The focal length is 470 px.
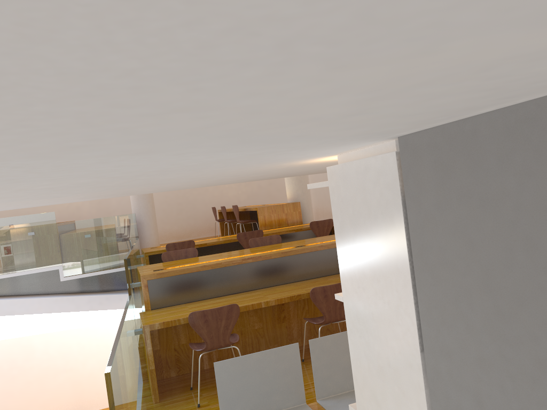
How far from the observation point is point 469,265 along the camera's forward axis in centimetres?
83

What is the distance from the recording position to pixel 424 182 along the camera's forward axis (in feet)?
3.00

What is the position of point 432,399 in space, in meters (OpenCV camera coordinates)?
(0.33, 0.40, 0.98)

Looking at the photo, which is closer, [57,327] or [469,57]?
[469,57]

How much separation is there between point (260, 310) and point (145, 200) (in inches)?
203

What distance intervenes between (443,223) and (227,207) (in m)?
10.5

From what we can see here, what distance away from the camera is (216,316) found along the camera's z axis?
3.50 m

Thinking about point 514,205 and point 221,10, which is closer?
point 221,10

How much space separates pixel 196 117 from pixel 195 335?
157 inches

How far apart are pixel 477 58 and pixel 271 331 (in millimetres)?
4262

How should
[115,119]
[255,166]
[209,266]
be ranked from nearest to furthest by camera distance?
1. [115,119]
2. [255,166]
3. [209,266]

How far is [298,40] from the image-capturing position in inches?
10.8

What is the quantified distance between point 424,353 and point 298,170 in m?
1.05

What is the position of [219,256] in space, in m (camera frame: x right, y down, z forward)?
(-0.55, 0.52, 4.80)

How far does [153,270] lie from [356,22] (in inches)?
171

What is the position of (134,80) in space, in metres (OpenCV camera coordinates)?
(-0.09, -0.08, 0.31)

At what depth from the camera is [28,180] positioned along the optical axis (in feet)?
2.91

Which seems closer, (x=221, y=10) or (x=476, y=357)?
(x=221, y=10)

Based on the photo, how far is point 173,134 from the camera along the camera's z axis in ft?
1.84

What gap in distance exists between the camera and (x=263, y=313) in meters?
4.41

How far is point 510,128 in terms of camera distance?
706 mm

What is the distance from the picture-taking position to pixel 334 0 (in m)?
0.22

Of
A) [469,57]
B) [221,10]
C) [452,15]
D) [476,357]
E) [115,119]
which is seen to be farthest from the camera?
[476,357]
